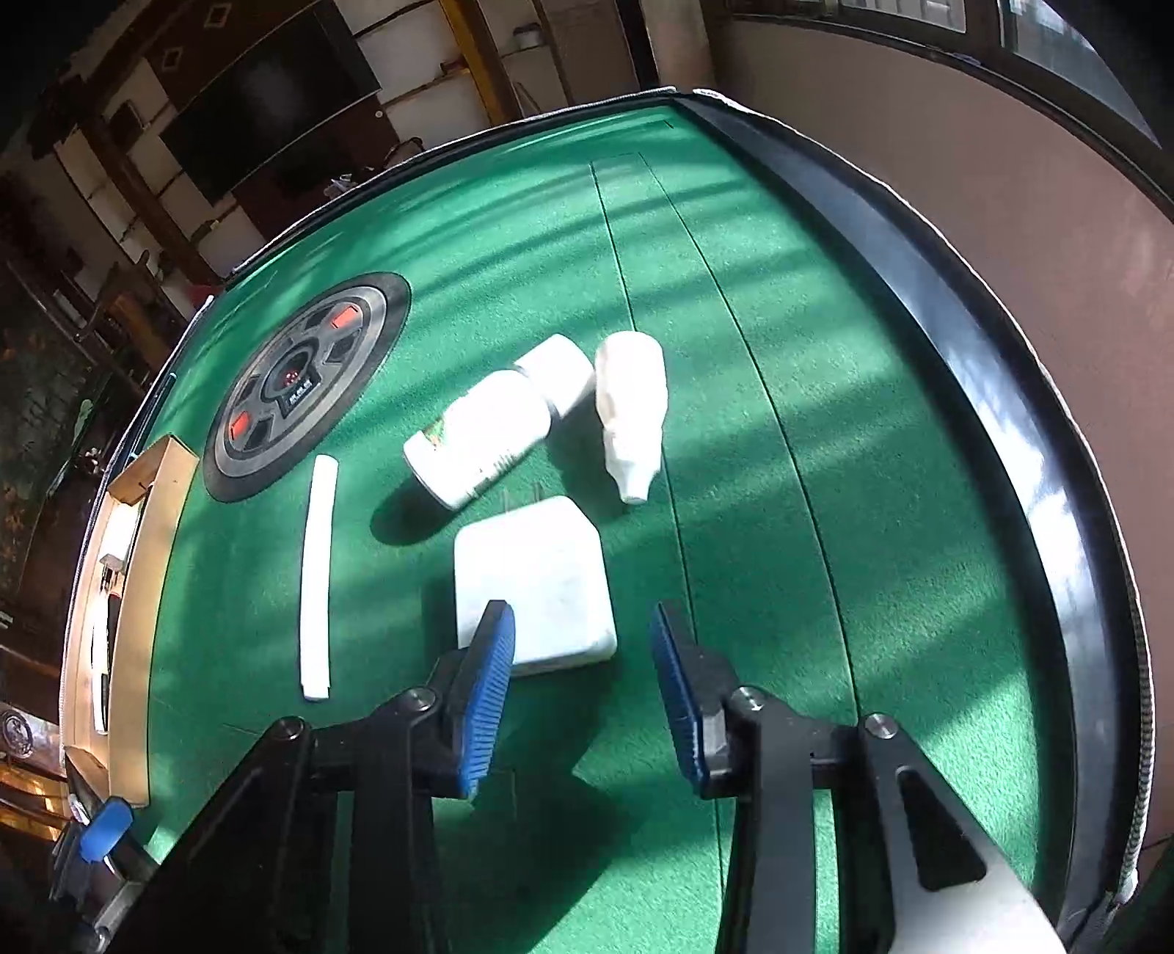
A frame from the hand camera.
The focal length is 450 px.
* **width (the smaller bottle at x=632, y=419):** 0.9 inches.
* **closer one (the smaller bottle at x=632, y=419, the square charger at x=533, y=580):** The square charger.
